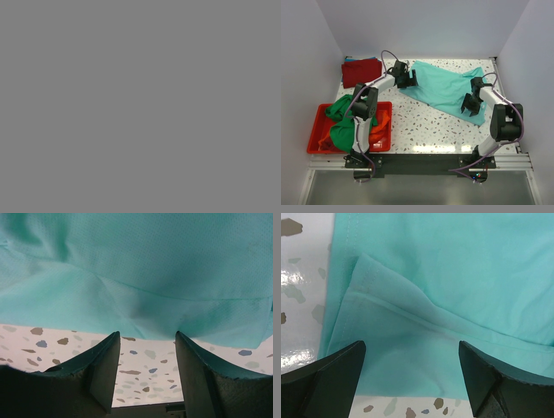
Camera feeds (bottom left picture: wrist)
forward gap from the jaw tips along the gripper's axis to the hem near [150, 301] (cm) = 2.4
